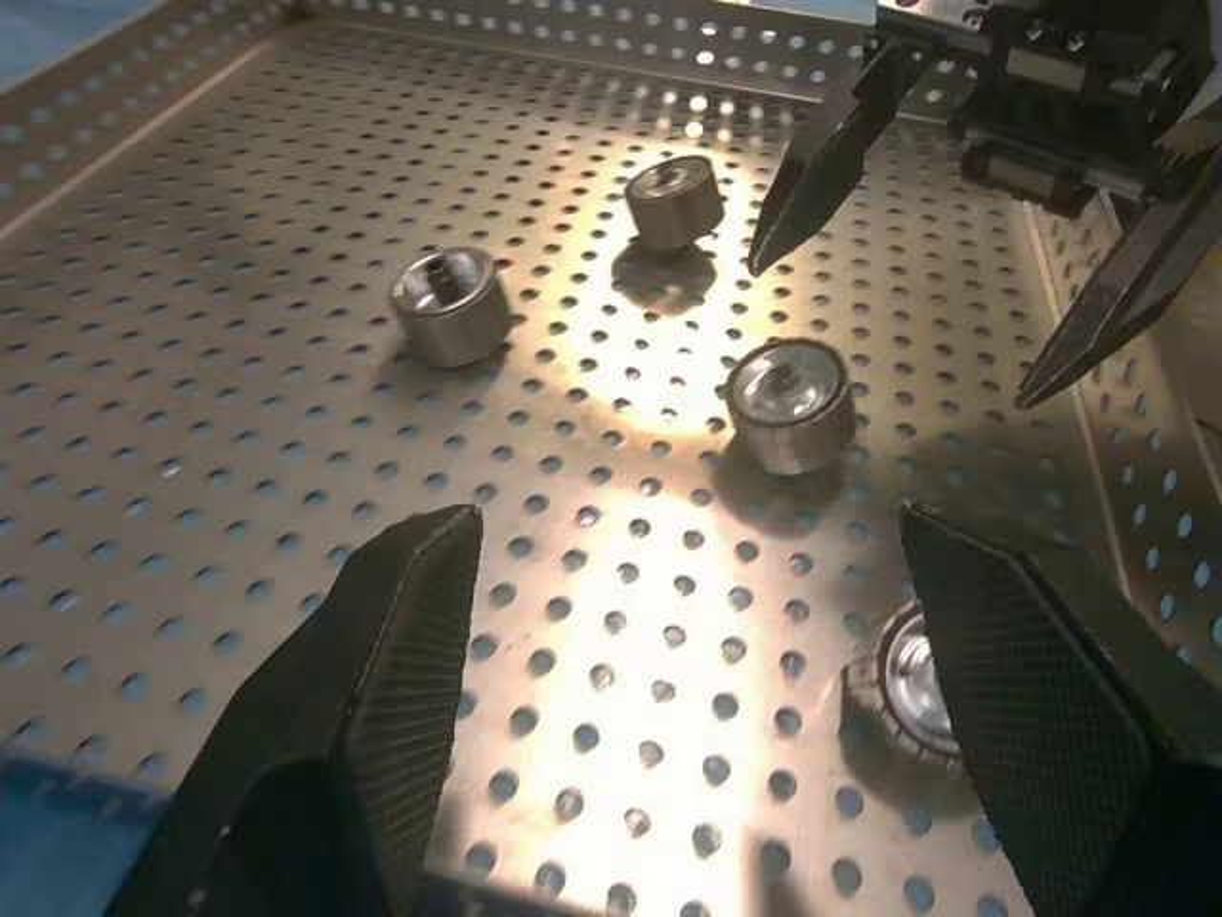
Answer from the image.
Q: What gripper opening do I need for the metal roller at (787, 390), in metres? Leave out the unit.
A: 0.034
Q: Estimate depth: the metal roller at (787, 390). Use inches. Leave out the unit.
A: 8.6
